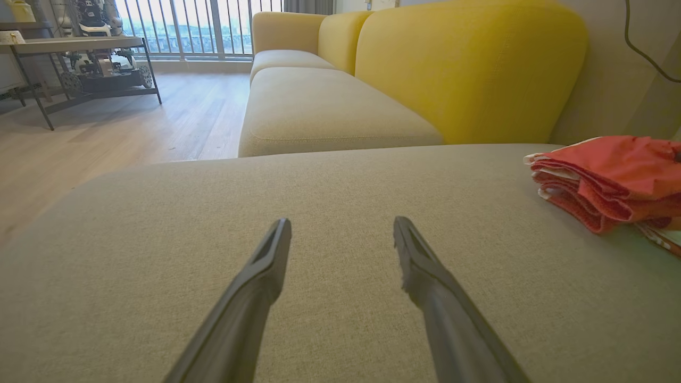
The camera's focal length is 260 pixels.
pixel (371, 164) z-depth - 42.1cm
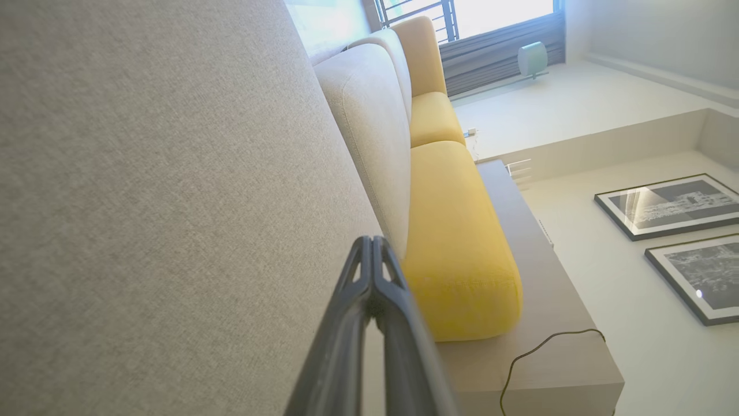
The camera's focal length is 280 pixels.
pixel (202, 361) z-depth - 15.2cm
